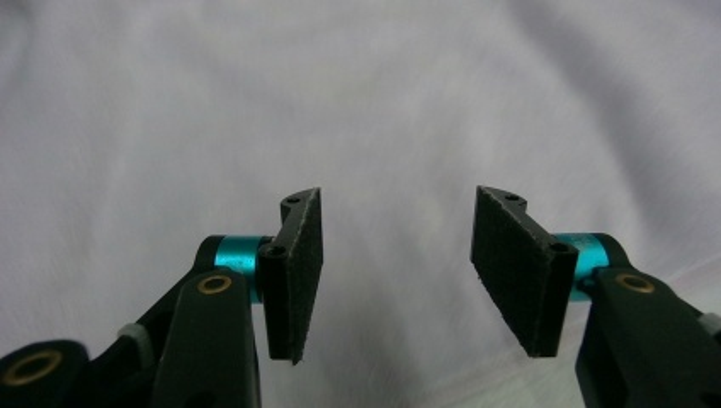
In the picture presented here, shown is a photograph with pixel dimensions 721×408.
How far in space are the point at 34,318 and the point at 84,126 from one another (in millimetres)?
97

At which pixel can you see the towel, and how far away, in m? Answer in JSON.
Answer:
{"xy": [391, 128], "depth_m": 0.174}

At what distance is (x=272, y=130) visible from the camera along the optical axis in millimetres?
178

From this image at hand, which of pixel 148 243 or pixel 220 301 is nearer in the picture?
pixel 220 301

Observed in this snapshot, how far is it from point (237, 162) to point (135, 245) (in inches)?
2.15

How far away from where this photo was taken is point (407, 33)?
0.208 meters

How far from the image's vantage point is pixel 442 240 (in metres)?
0.147

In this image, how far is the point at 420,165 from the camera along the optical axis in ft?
0.539

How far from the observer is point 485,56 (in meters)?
0.196

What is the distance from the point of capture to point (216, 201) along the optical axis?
0.523 feet

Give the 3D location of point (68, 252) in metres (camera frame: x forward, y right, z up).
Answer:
(0.150, -0.119, -0.020)

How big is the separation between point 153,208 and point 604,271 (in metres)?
0.163

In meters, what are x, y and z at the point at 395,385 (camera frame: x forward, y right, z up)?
(0.121, 0.012, -0.060)

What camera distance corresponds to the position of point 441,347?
127 mm

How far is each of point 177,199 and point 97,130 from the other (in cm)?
6.7

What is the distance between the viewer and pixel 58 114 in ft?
0.624

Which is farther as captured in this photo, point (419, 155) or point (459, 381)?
point (419, 155)

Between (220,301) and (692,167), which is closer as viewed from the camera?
(220,301)
